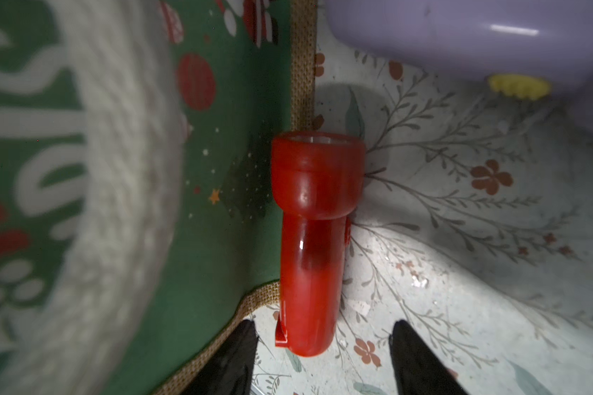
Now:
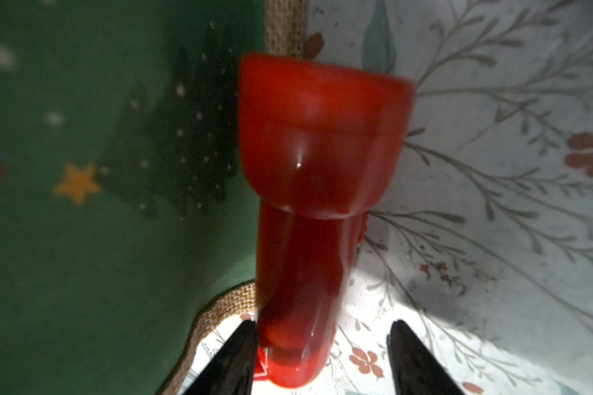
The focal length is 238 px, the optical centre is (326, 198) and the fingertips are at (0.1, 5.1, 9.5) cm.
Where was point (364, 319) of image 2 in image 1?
[362, 312]
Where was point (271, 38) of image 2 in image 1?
[294, 119]
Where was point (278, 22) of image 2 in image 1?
[298, 111]
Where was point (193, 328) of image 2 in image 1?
[240, 304]
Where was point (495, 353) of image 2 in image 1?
[459, 337]
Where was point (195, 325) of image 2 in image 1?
[241, 302]
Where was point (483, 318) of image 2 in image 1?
[445, 305]
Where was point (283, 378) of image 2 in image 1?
[300, 346]
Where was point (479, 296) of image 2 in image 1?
[439, 287]
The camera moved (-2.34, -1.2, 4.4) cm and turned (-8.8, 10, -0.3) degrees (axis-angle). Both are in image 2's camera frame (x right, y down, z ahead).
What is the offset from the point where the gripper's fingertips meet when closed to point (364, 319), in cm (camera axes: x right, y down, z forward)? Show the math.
In image 1: (362, 312)
Lens distortion: small
Corrected for the turn = (362, 312) rotated by (8.8, -10, 0.3) degrees = (319, 269)
Disparity in y = 269 - 319 = -50 px
Pixels from centre = 269 - 198 = 71 px
Depth = (focal length * move down - pixels from centre * move ahead) / disparity = (238 * (-1.2) - 71 * 4.4) / (-50) = (-285.6 - 312.4) / (-50) = -598 / (-50) = 12.0 cm
Right of the camera: about 1.9 cm
Down from the camera: about 5.7 cm
Offset = (right, down, depth) - fingertips = (1.9, 5.7, 12.0) - (0.1, 5.1, 9.5) = (1.8, 0.6, 2.5) cm
Between the fingers? no
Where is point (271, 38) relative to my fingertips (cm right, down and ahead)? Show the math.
In image 1: (294, 119)
Lens distortion: small
Corrected for the turn = (294, 119) rotated by (8.8, -10, 0.3) degrees = (247, 71)
Disparity in y = 71 - 38 = 33 px
Pixels from centre = 71 - 198 = -127 px
Depth = (focal length * move down - pixels from centre * move ahead) / disparity = (238 * (-1.2) - (-127) * 4.4) / 33 = (-285.6 - (-558.8)) / 33 = 273.2 / 33 = 8.3 cm
Right of the camera: about -1.9 cm
Down from the camera: about -5.2 cm
Offset = (right, down, depth) - fingertips = (-1.9, -5.2, 8.3) - (0.1, 5.1, 9.5) = (-2.0, -10.3, -1.2) cm
Between the fingers? no
